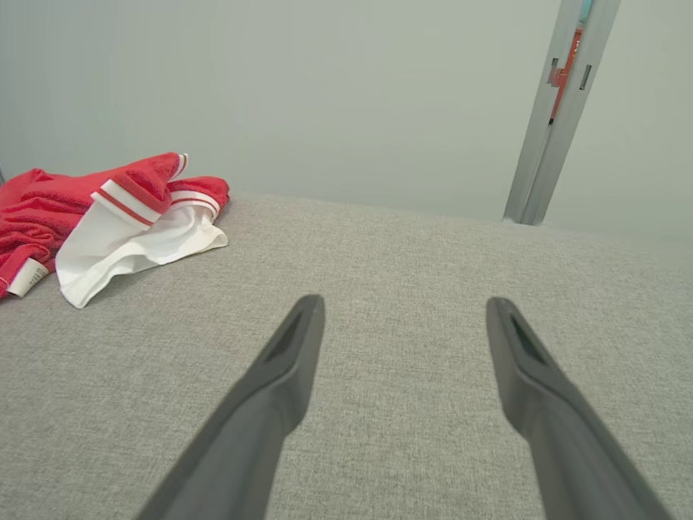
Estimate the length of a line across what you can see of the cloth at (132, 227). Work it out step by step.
Real size: about 14.8 cm
Edge pixels: (57, 260), (228, 186)
Size in the image = sqrt((228 - 57)^2 + (260 - 186)^2) = 186 px
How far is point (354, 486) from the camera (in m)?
0.18
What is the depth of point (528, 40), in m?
0.58
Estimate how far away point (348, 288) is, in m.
0.29
